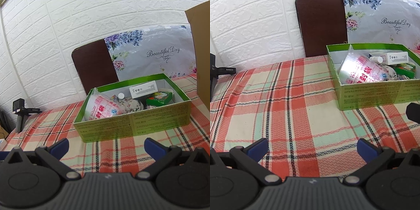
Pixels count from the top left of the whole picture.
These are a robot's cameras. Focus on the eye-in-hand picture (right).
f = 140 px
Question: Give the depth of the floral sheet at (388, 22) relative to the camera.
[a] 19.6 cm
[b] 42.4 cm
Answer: b

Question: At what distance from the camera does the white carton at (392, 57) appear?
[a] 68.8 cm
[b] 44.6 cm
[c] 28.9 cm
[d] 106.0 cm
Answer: c

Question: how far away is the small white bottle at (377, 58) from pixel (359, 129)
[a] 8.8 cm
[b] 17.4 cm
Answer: b

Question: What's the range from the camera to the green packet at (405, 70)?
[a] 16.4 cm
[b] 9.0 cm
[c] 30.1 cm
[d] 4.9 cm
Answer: c

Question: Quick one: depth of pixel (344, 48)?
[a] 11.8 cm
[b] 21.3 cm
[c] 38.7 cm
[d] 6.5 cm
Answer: c

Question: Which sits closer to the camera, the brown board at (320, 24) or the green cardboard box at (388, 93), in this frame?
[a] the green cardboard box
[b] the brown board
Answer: a

